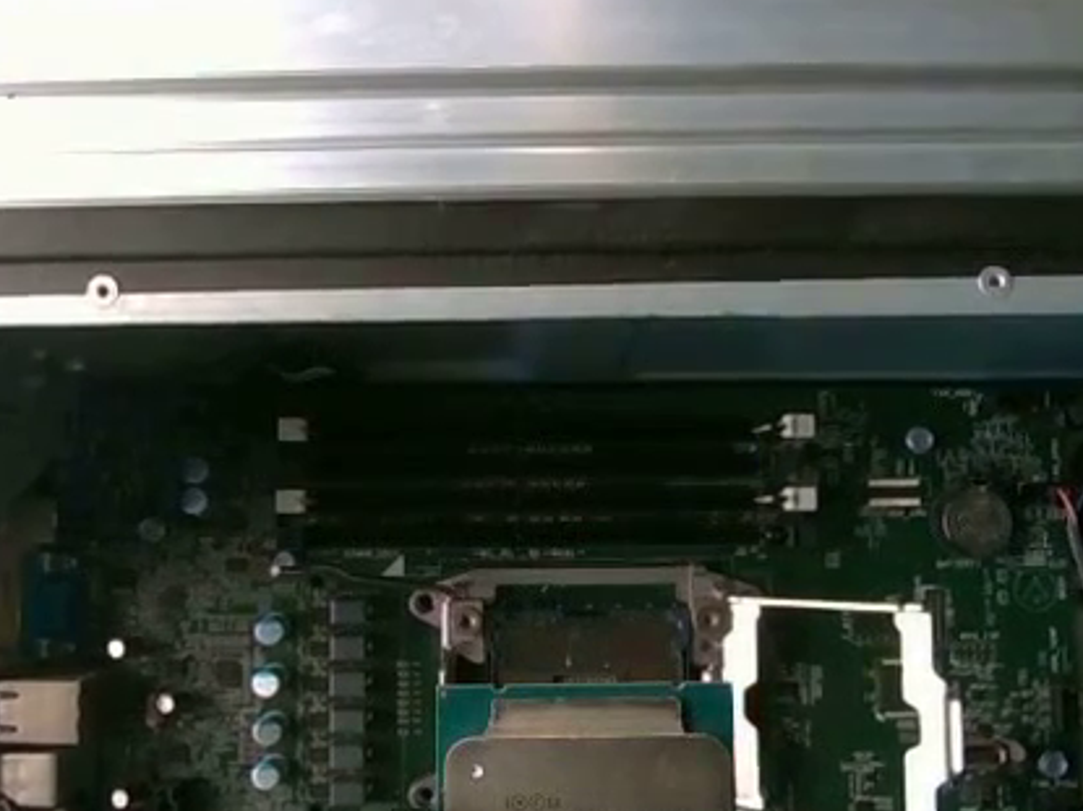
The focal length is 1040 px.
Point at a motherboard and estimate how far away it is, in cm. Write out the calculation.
Location: (264, 561)
Edge pixels: (16, 666), (1073, 677)
Apparent size = sqrt((1073 - 16)^2 + (677 - 666)^2) = 1057 px
Physical size ≈ 30.9 cm
Depth = focal length * physical size / apparent size = 1040 * 30.9 / 1057 = 30.4 cm
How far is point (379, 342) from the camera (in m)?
0.278
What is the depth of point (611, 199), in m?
0.160
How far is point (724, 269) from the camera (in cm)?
16.1
